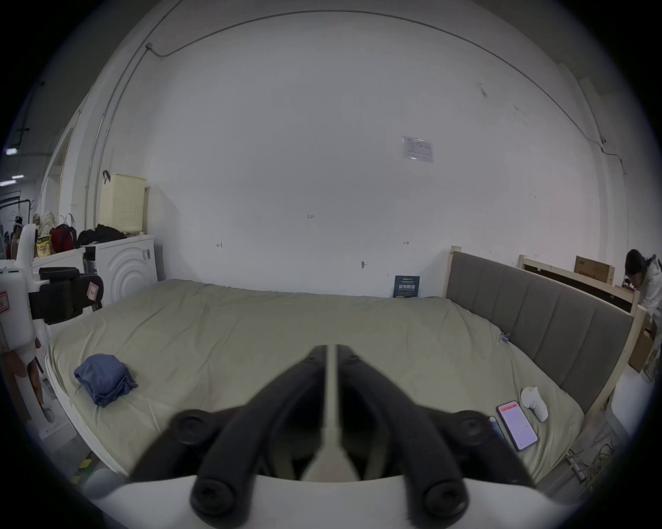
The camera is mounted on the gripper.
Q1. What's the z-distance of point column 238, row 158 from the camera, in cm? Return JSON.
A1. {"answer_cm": 111.0}

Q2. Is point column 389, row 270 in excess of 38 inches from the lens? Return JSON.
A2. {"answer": true}

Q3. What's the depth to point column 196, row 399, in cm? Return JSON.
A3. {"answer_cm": 32.7}

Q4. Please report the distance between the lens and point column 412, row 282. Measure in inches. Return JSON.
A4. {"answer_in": 48.8}

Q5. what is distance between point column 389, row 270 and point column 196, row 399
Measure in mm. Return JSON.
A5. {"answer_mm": 1180}

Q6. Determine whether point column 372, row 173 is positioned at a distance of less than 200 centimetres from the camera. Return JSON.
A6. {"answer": true}

